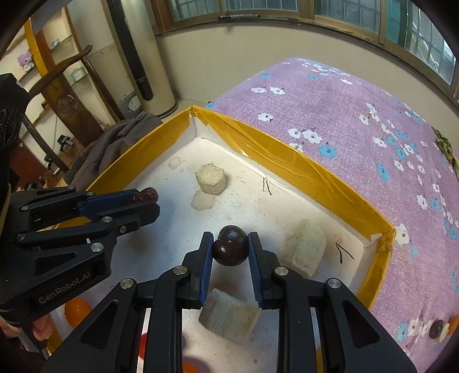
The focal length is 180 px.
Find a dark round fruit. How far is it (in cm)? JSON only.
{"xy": [230, 249], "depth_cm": 10.6}
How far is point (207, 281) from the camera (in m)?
0.082
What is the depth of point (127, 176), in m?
0.156
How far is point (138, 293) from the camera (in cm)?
6.3
